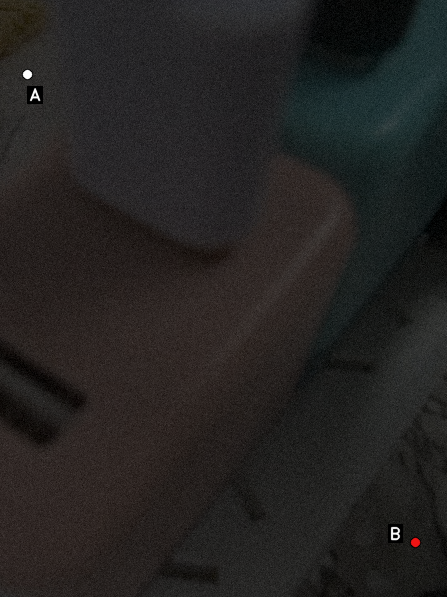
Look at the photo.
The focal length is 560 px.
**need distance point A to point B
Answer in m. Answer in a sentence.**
The 3D distance between point A and point B comes to 0.202 meters.

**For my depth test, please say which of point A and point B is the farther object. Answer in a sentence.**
In this photo, of point A and point B, the more distant one is point A.

